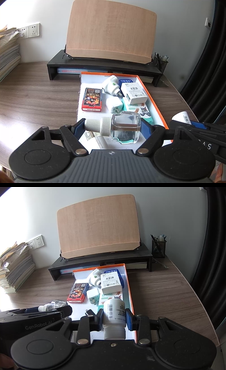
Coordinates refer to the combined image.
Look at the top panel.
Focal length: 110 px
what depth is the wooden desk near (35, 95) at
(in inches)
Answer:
12.1in.
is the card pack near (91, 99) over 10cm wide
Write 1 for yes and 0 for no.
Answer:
0
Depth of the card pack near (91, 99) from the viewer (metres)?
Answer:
0.312m.
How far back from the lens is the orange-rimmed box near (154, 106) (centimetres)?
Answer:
30.1cm.
